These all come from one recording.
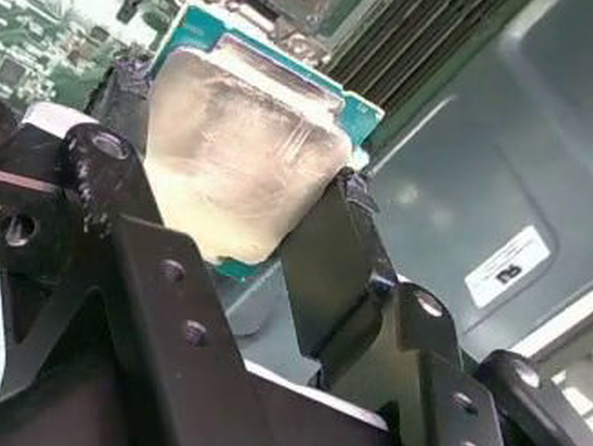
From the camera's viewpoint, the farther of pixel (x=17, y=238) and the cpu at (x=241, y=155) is the cpu at (x=241, y=155).
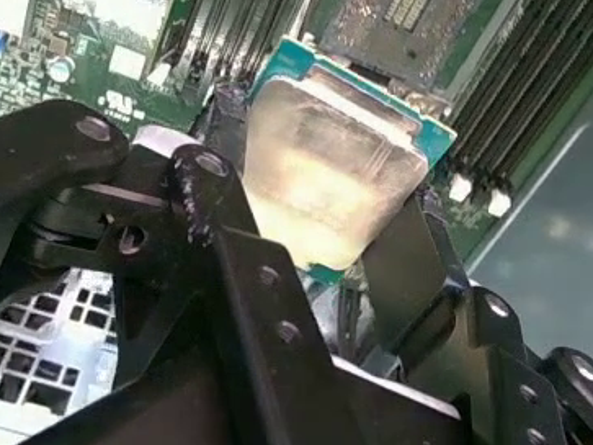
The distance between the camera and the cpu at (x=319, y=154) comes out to 0.14 metres.
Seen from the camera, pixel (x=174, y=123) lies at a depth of 0.28 metres.
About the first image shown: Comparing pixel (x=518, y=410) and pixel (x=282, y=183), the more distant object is pixel (x=282, y=183).
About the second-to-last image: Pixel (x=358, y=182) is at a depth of 0.16 metres.
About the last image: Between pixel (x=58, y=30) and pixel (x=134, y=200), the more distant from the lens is pixel (x=58, y=30).
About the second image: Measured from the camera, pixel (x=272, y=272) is 0.09 metres away.
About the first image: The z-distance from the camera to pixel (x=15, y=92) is 0.32 metres.
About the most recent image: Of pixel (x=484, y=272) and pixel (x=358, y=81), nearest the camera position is pixel (x=358, y=81).
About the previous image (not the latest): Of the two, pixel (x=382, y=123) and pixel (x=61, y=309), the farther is pixel (x=382, y=123).
